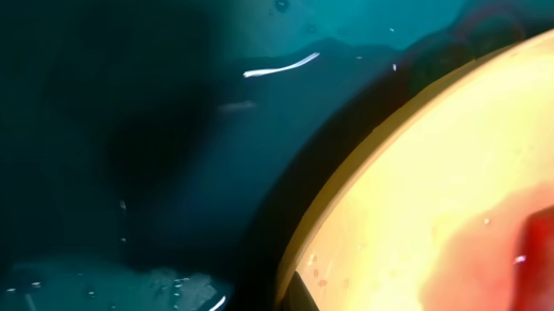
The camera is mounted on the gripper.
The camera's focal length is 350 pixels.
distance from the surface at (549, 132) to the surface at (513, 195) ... 2 cm
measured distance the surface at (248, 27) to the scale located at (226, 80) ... Scale not visible
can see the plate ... 1
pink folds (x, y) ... Not in the image
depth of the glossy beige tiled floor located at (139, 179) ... Not visible
